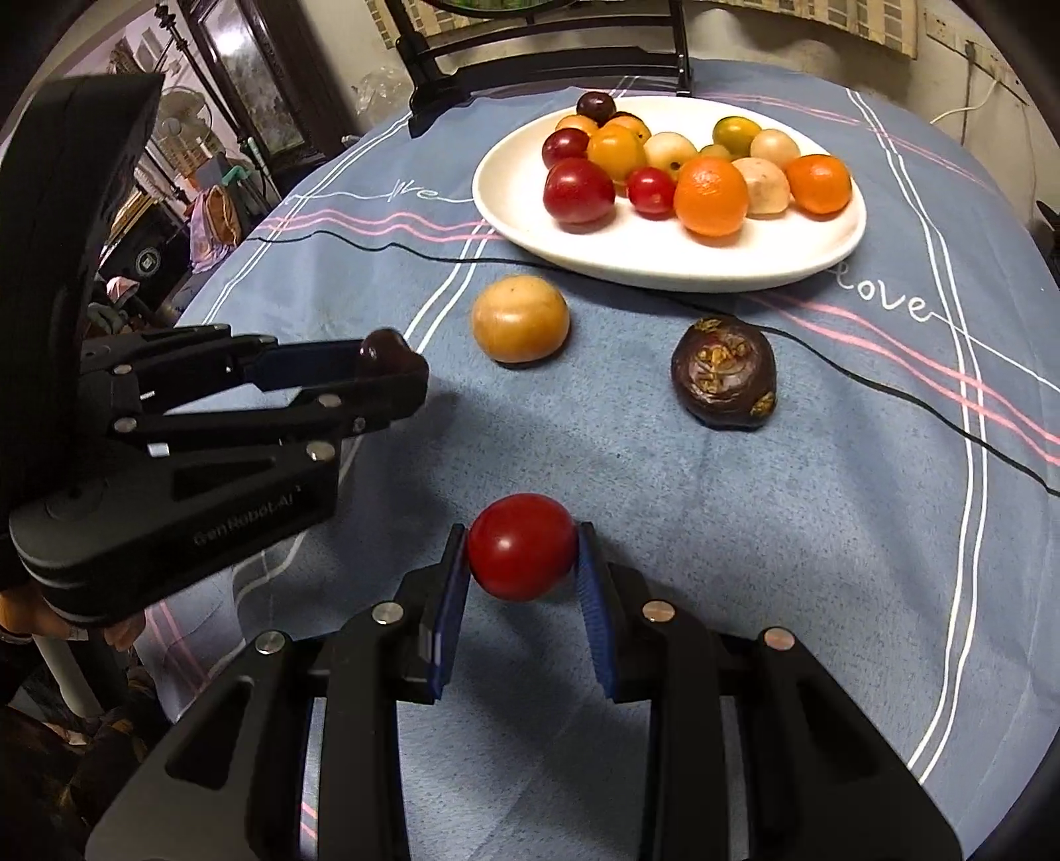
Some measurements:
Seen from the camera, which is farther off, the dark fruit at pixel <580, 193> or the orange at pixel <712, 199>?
the dark fruit

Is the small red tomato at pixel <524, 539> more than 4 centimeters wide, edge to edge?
no

